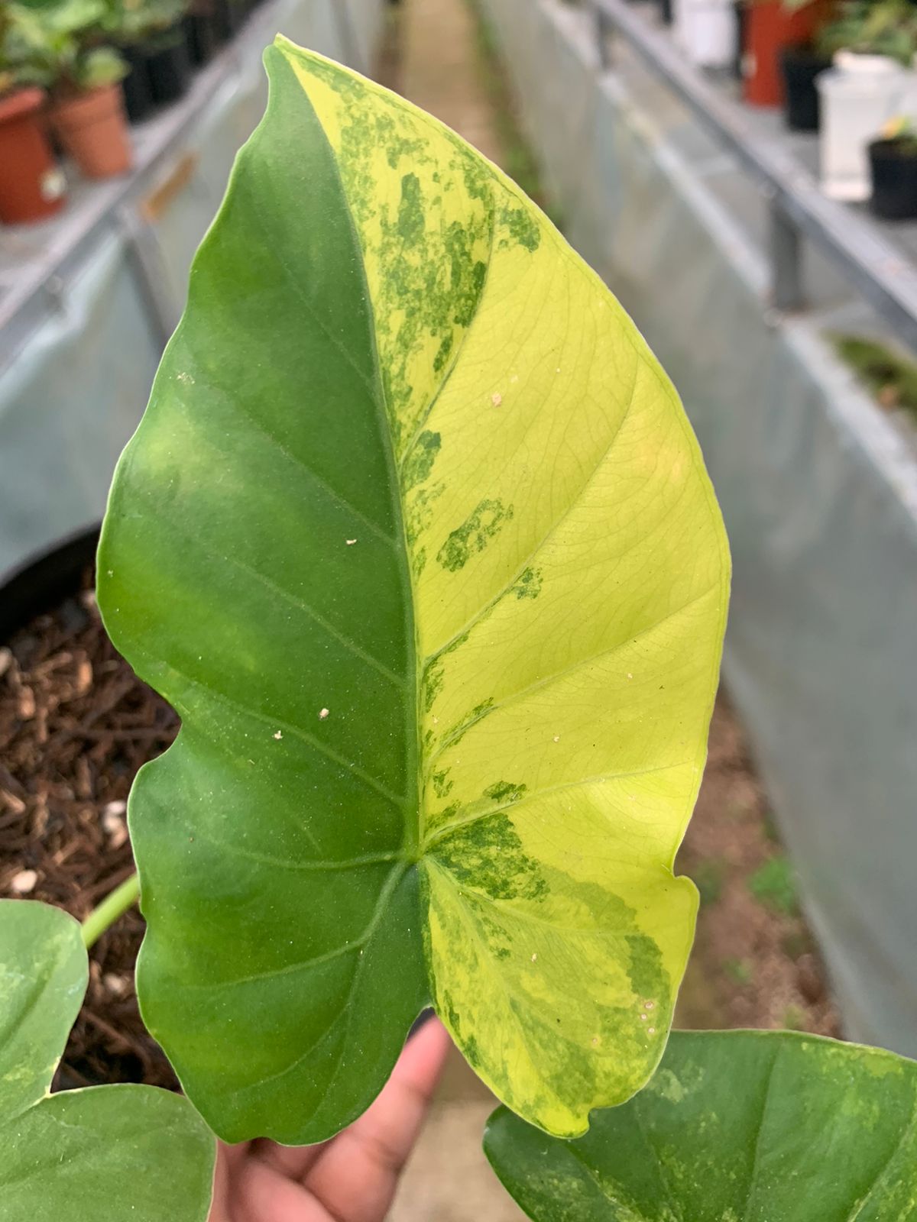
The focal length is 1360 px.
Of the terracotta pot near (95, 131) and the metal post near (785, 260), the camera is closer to the metal post.
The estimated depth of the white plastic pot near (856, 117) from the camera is 4 feet.
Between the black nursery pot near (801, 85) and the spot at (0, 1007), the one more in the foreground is the spot at (0, 1007).
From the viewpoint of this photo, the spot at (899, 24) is 5 feet away.
